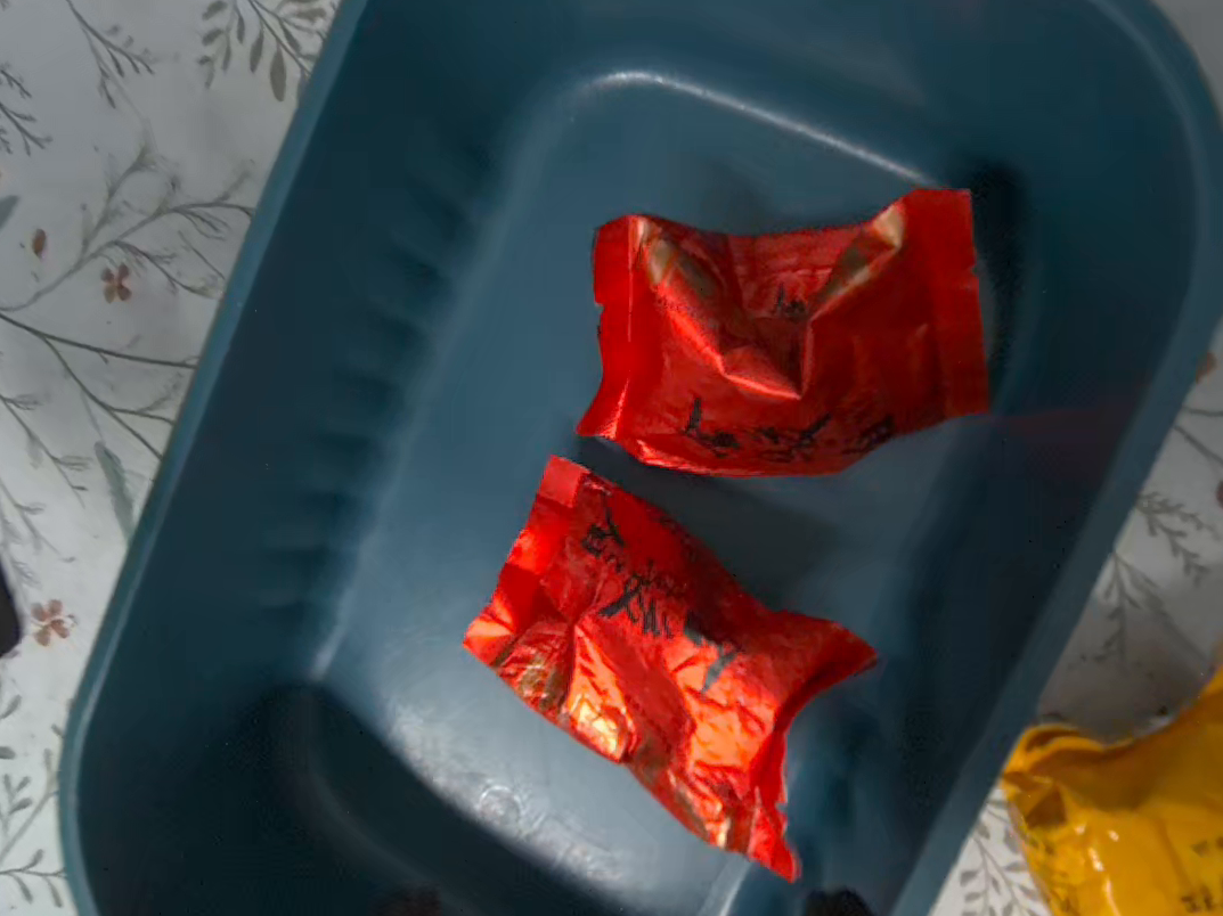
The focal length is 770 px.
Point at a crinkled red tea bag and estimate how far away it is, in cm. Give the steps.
Pixel: (792, 348)
Edge pixels: (602, 355), (980, 322)
Apparent size = sqrt((980 - 602)^2 + (355 - 322)^2) = 379 px
True size ≈ 8.3 cm
Depth = focal length * true size / apparent size = 770 * 8.3 / 379 = 16.9 cm
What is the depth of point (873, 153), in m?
0.191
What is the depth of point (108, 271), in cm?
24.3
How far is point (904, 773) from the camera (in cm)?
15.7
